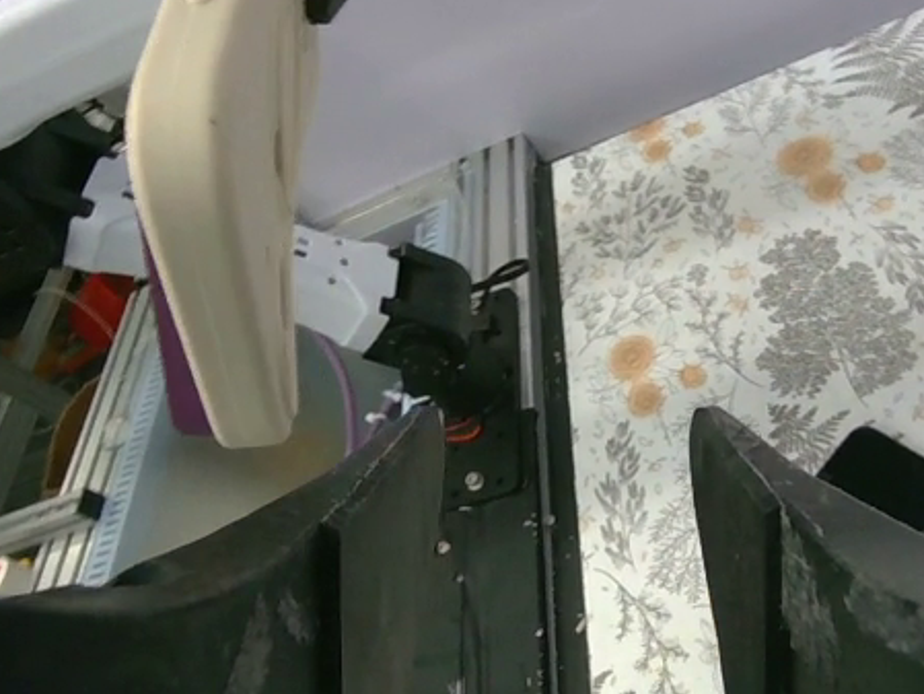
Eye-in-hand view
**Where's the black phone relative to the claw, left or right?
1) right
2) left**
1)

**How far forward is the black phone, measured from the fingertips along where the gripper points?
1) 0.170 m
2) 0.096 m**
1)

